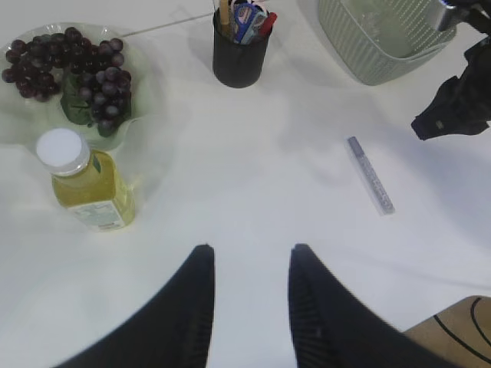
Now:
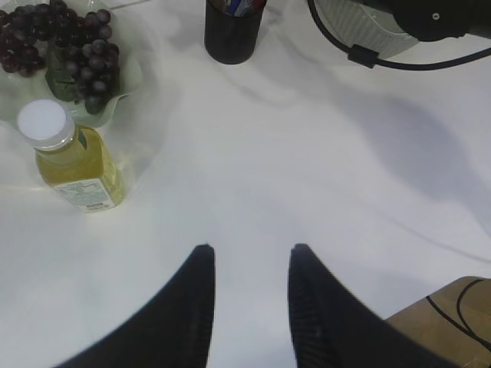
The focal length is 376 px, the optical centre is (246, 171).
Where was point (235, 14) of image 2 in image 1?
[242, 41]
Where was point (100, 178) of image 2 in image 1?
[112, 200]
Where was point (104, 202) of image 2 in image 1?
[115, 221]
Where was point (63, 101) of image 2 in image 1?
[77, 125]
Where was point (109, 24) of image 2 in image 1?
[121, 52]
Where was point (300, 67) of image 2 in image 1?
[305, 89]
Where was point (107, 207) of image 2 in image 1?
[118, 226]
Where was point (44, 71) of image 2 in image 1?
[59, 96]
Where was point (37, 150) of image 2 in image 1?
[53, 175]
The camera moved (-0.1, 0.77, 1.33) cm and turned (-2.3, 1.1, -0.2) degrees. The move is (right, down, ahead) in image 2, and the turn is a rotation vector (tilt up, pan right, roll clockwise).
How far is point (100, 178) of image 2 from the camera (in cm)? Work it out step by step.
Match in image 1: (112, 200)
Lens distortion: small
With the camera's turn undone = (112, 200) rotated by (2.3, -1.1, 0.2) degrees = (104, 185)
Disparity in y = 185 - 178 = 7 px, too small to triangulate
Depth ≈ 38.5 cm
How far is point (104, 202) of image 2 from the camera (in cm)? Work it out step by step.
Match in image 1: (115, 221)
Lens distortion: small
With the camera's turn undone = (115, 221) rotated by (2.3, -1.1, 0.2) degrees = (107, 206)
Disparity in y = 206 - 202 = 4 px, too small to triangulate
Depth ≈ 45.4 cm
